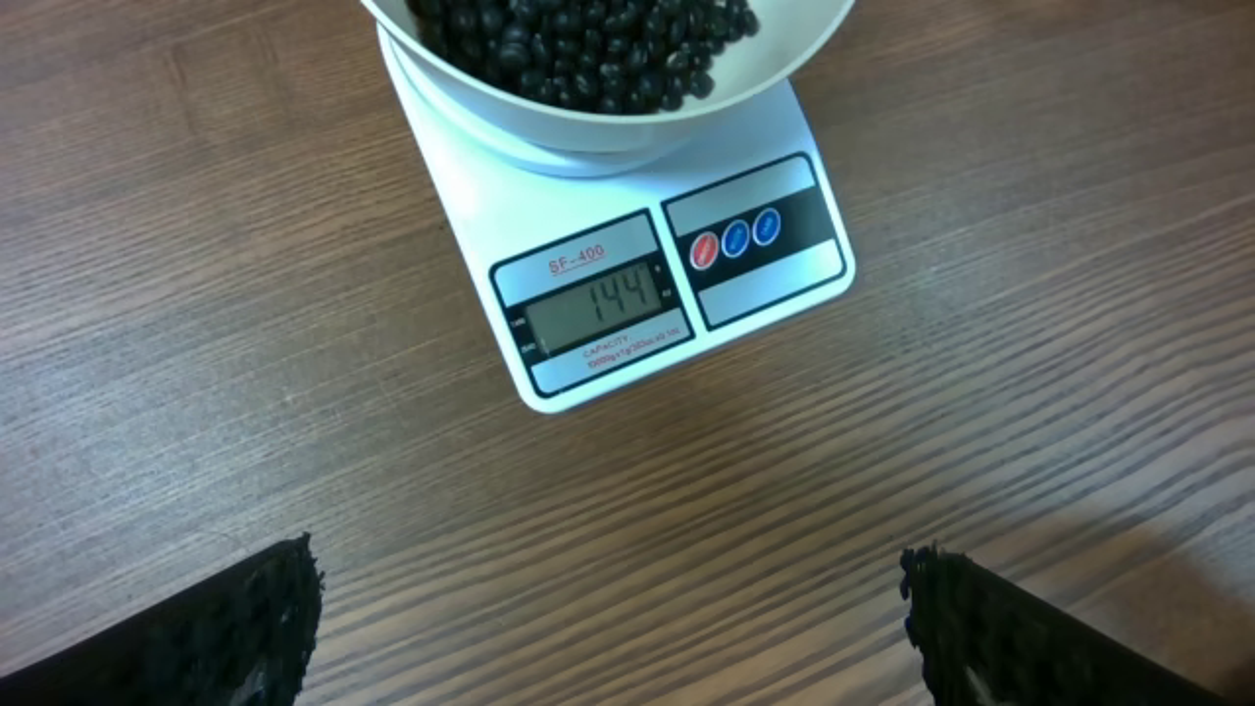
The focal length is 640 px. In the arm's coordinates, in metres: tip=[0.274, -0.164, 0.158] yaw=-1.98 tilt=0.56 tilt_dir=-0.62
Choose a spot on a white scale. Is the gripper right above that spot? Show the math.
White scale: pixel (642, 263)
Spot straight below the gripper: (572, 473)
Gap right in the picture ≈ 0.026 m
Gap up in the picture ≈ 0.084 m
Picture right, in the arm's axes = (cos(yaw), sin(yaw)) = (cos(-1.98), sin(-1.98)) = (-0.398, -0.917)
Picture up, in the arm's axes = (-sin(yaw), cos(yaw)) = (0.917, -0.398)
Move = gap right × picture right + gap up × picture up = 0.026 × (-0.398, -0.917) + 0.084 × (0.917, -0.398) = (0.067, -0.057) m
New position = tip + move = (0.274, -0.164) + (0.067, -0.057) = (0.341, -0.221) m
Distance to move = √(0.067² + (-0.057)²) = 0.088 m
Lined up (within 0.02 m)? 0.088 ≥ 0.02, so no
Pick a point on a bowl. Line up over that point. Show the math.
Bowl: pixel (624, 130)
Spot straight below the gripper: (572, 473)
Gap right in the picture ≈ 0.009 m
Gap up in the picture ≈ 0.103 m
Picture right, in the arm's axes = (cos(yaw), sin(yaw)) = (cos(-1.98), sin(-1.98)) = (-0.398, -0.917)
Picture up, in the arm's axes = (-sin(yaw), cos(yaw)) = (0.917, -0.398)
Move = gap right × picture right + gap up × picture up = 0.009 × (-0.398, -0.917) + 0.103 × (0.917, -0.398) = (0.091, -0.049) m
New position = tip + move = (0.274, -0.164) + (0.091, -0.049) = (0.365, -0.213) m
Distance to move = √(0.091² + (-0.049)²) = 0.103 m
Lined up already (within 0.02 m)? 0.103 ≥ 0.02, so no
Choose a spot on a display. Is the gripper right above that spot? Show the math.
Display: pixel (608, 301)
Spot straight below the gripper: (572, 473)
Gap right in the picture ≈ 0.013 m
Gap up in the picture ≈ 0.069 m
Picture right, in the arm's axes = (cos(yaw), sin(yaw)) = (cos(-1.98), sin(-1.98)) = (-0.398, -0.917)
Picture up, in the arm's axes = (-sin(yaw), cos(yaw)) = (0.917, -0.398)
Move = gap right × picture right + gap up × picture up = 0.013 × (-0.398, -0.917) + 0.069 × (0.917, -0.398) = (0.058, -0.039) m
New position = tip + move = (0.274, -0.164) + (0.058, -0.039) = (0.332, -0.203) m
Distance to move = √(0.058² + (-0.039)²) = 0.070 m
Lined up (within 0.02 m)? 0.070 ≥ 0.02, so no
